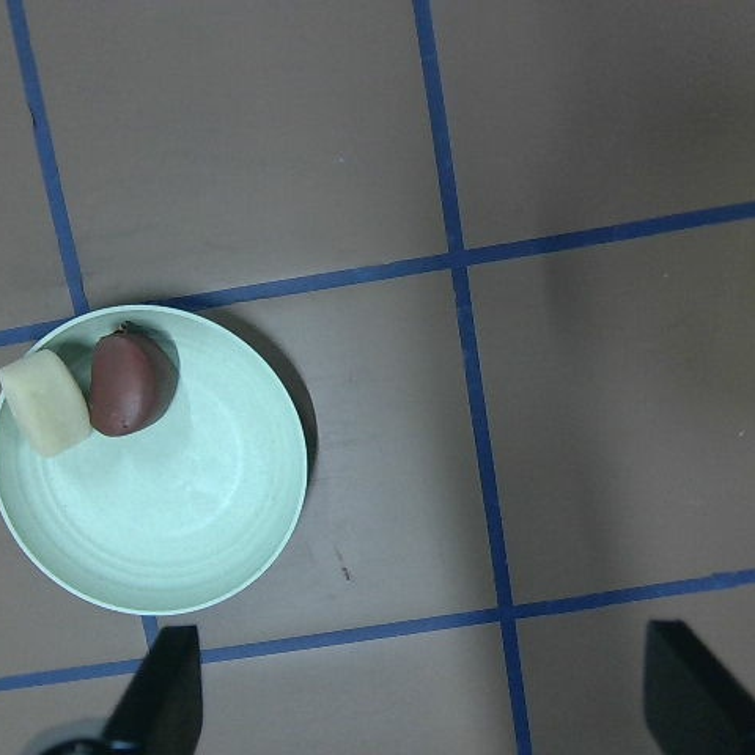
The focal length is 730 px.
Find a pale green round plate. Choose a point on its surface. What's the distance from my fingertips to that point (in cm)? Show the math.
Where the fingertips would meet: at (417, 642), depth ~ 16.0 cm
Pale green round plate: at (159, 519), depth ~ 49.0 cm
Forward = object depth - fingertip depth = 49.0 - 16.0 = 33.0 cm
Right of the fingertips ~ -14.8 cm
Down from the fingertips ~ 3.6 cm
Distance = sqrt(forward**2 + right**2 + down**2) = sqrt(33.0**2 + (-14.8)**2 + 3.6**2) = 36.3 cm
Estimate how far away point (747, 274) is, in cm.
45.9
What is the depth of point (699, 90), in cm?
44.3
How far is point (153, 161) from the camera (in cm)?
45.8
